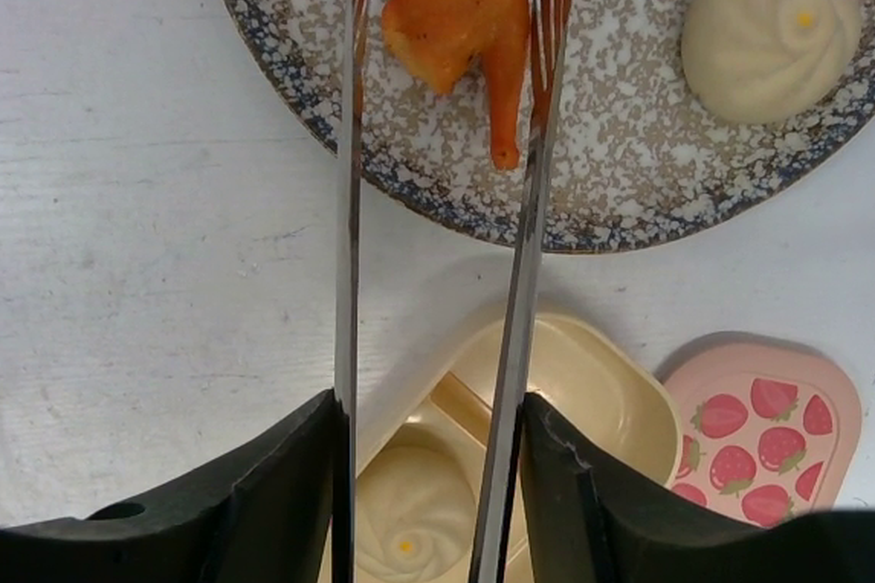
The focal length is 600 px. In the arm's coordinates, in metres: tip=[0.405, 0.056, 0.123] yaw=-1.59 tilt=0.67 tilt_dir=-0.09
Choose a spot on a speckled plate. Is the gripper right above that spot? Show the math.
Speckled plate: at (654, 171)
Where the gripper would land: (426, 323)
Error right in the image: about 0.090 m
Error up in the image: about 0.063 m
Image right, in the arm's axes = (cos(yaw), sin(yaw)) = (cos(-1.59), sin(-1.59)) = (-0.019, -1.000)
Image up, in the arm's axes = (-sin(yaw), cos(yaw)) = (1.000, -0.019)
Move = error right * image right + error up * image up = 0.090 * (-0.019, -1.000) + 0.063 * (1.000, -0.019) = (0.061, -0.091) m
Goal = tip + move = (0.405, 0.056) + (0.061, -0.091) = (0.466, -0.035) m
Length of the move = sqrt(0.061^2 + (-0.091)^2) = 0.110 m
Lined up (within 0.02 m)? 0.110 >= 0.02, so no
